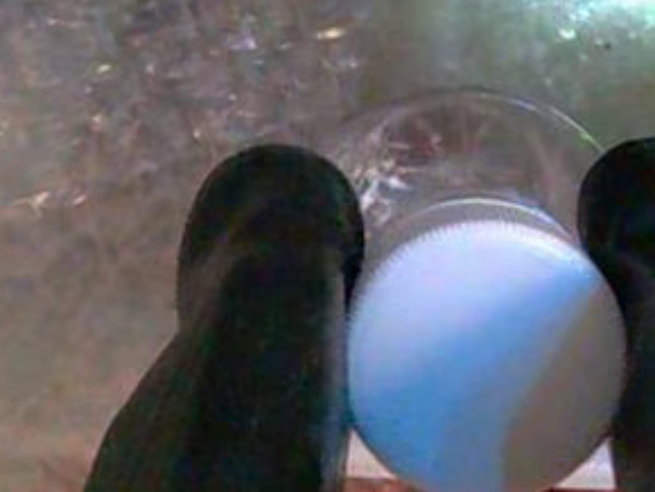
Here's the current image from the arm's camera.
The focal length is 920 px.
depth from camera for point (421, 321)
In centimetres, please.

8 centimetres

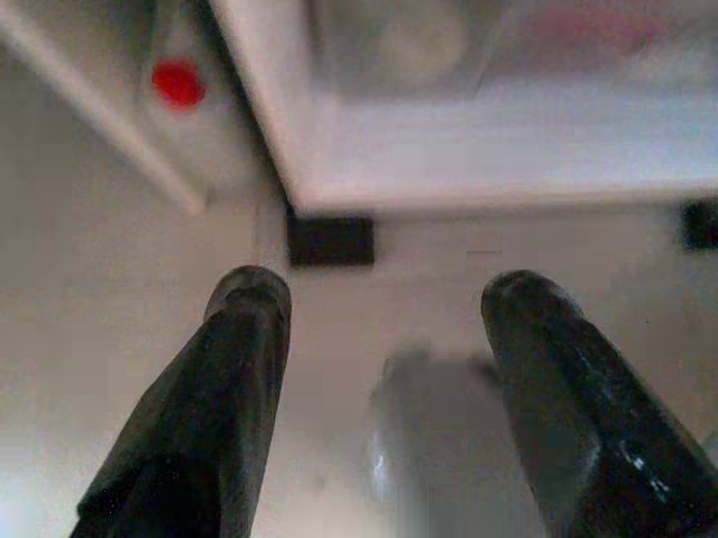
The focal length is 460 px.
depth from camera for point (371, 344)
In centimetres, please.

55 centimetres

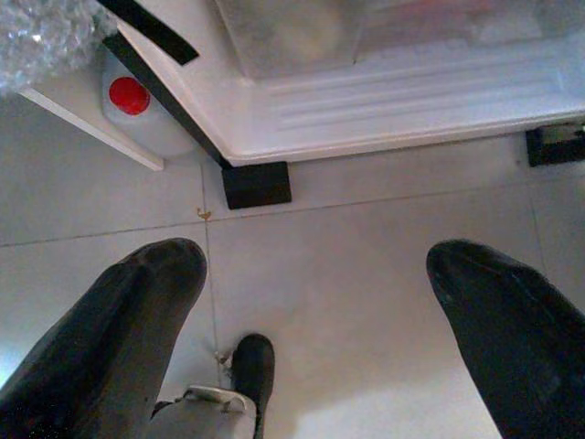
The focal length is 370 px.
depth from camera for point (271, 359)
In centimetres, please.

59 centimetres

